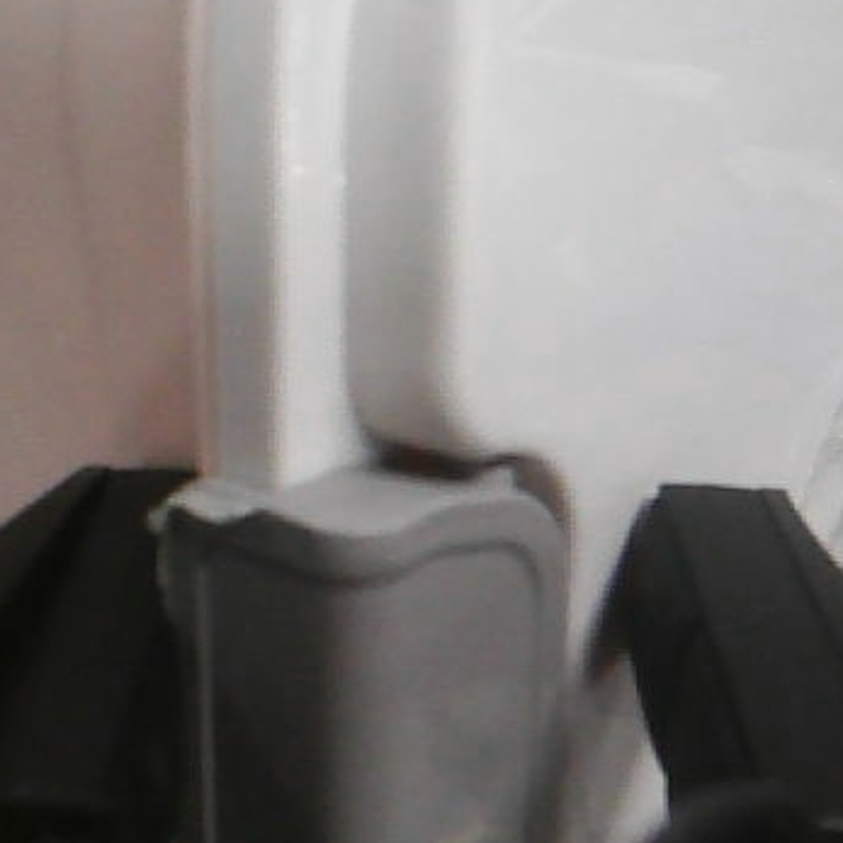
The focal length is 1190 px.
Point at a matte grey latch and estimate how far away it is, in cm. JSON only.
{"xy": [355, 647], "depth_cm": 8.5}
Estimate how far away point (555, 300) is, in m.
0.10
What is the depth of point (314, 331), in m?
0.09
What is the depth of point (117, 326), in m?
0.10
